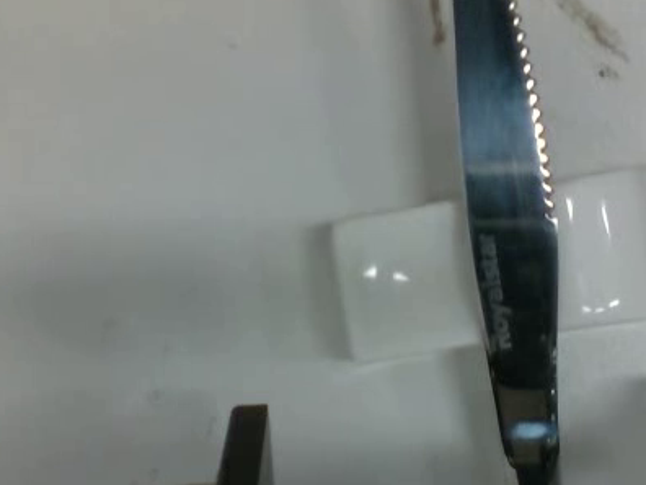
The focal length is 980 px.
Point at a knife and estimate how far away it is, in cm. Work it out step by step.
Location: (511, 229)
Edge pixels: (472, 254), (557, 244)
Size in pixels = sqrt((557 - 472)^2 + (254 - 244)^2) = 86 px
Actual size: about 1.7 cm
Depth = focal length * actual size / size in pixels = 980 * 1.7 / 86 = 19.4 cm
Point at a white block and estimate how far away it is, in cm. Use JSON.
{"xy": [397, 271], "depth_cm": 21.2}
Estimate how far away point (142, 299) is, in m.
0.23
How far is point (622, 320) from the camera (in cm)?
20.4
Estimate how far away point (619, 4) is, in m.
0.22
